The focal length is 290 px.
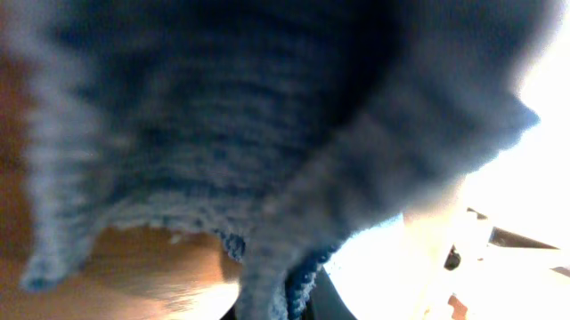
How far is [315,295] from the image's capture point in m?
0.063

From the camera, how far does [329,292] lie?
0.065m
